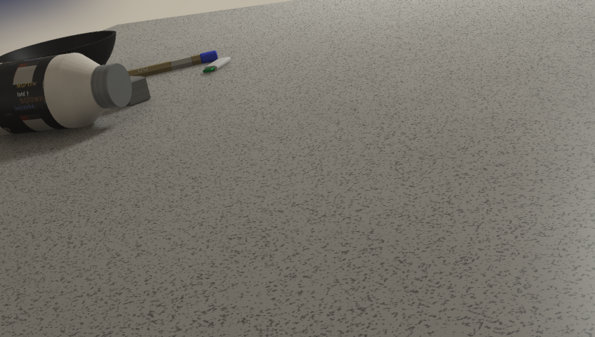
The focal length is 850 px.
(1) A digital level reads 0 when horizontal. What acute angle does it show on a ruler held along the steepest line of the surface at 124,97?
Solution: 90 deg
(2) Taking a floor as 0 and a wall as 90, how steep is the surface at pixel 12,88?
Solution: 64 deg
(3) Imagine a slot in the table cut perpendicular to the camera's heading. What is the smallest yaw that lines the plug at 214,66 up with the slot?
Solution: 71 deg
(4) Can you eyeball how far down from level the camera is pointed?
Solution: 18 deg
